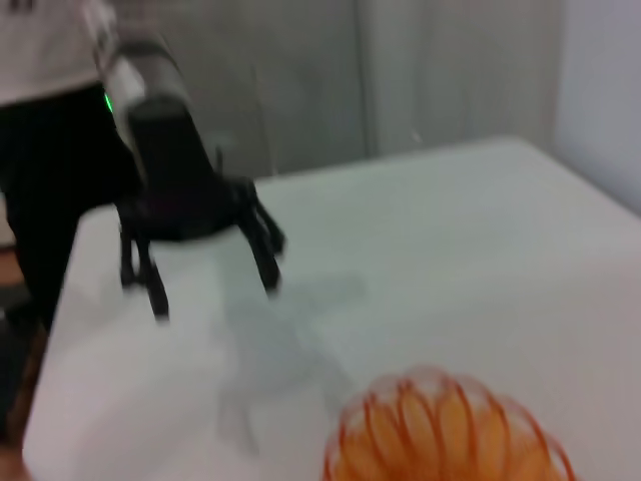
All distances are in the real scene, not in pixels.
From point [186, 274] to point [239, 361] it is 15.3 centimeters.
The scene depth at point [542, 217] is 66.6 centimeters.
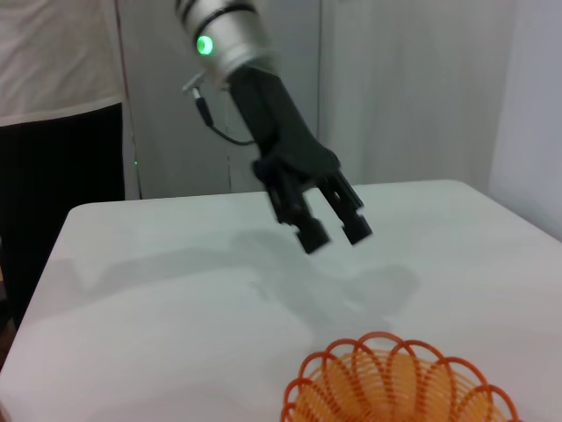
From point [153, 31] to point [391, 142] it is 73.9 centimeters.
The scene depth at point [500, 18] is 78.0 centimeters.
